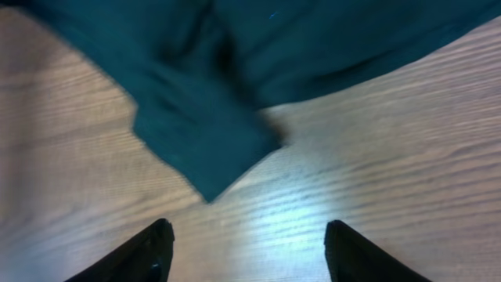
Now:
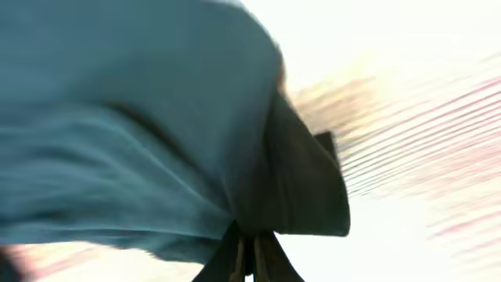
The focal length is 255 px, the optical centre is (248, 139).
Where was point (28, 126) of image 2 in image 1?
out of view
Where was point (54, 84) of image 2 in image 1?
out of view
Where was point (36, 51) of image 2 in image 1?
out of view
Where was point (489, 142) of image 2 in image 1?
out of view
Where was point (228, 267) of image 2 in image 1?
on the gripper
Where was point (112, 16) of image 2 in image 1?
out of view
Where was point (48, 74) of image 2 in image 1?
out of view
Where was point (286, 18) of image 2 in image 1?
out of view
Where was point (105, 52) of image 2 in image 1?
out of view
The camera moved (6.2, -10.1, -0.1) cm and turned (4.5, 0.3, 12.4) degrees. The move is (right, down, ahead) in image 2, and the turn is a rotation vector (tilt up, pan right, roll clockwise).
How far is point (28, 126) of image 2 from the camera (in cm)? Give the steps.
Match in image 1: out of view, so can't triangulate
Depth by eye ≈ 21.5 cm
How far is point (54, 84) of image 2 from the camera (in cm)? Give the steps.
Match in image 1: out of view, so can't triangulate
Depth by eye ≈ 20.3 cm
